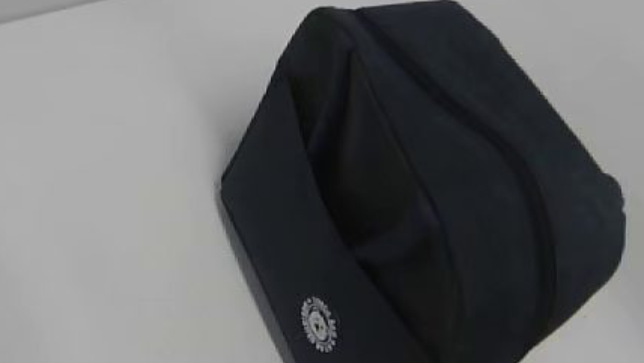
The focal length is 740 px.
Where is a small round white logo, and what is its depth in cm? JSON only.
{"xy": [321, 321], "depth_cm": 41.9}
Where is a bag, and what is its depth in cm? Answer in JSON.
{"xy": [429, 219], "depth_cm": 33.1}
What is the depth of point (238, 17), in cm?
57.8
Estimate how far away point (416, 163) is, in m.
0.341
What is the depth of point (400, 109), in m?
0.352
